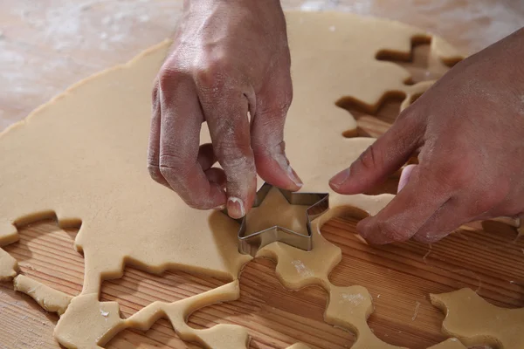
> At what distance from the camera does the dough scrap at <43, 294> appear?
A) 1.06 m
B) 0.53 m
B)
> How far away does the metal cookie cutter at <279, 231> sit from the point where this was shot?
A) 0.83 m
B) 0.55 m
B)
> How do the point at <347, 65> and the point at <108, 202> compare, which is closer to the camera?
A) the point at <347, 65>
B) the point at <108, 202>
B)
> Let me know the depth of the point at <321, 225>.
A) 0.98 m
B) 0.58 m
B)
> what is distance of the point at <259, 3> to the camera
A) 2.53 m
B) 5.42 m
C) 0.55 m
D) 1.19 m
C)
